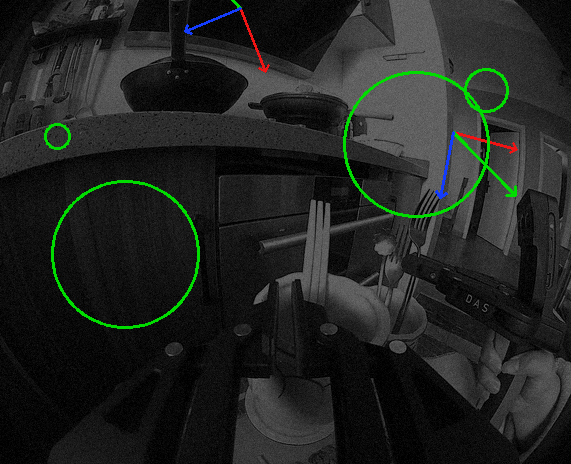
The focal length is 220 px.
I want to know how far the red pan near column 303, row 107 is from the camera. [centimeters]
about 60.8 centimeters
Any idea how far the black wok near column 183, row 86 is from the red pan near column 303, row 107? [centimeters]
about 38.4 centimeters
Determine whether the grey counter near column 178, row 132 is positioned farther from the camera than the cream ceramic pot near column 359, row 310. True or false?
true
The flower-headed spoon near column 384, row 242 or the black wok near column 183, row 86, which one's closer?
the flower-headed spoon
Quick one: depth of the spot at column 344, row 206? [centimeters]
about 51.8 centimeters
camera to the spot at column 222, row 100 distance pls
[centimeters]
about 47.2 centimeters
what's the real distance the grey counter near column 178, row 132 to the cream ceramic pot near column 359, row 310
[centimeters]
about 25.4 centimeters
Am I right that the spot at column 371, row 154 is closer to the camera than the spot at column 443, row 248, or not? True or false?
true
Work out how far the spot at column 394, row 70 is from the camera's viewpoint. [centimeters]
about 84.9 centimeters
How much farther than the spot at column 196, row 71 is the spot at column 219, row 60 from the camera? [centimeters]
about 33.6 centimeters
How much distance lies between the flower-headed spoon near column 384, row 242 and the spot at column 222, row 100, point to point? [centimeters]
about 50.6 centimeters
